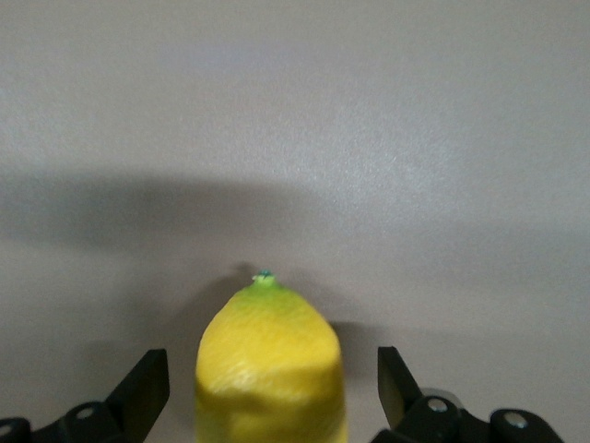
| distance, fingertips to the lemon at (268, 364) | 52 millimetres |
